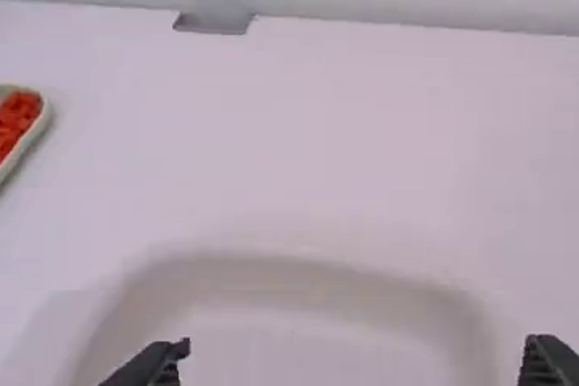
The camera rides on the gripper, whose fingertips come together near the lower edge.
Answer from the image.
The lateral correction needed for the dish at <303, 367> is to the left.
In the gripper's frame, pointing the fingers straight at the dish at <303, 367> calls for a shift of 2 centimetres left and 16 centimetres down.
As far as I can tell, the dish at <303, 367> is 30 centimetres from the camera.
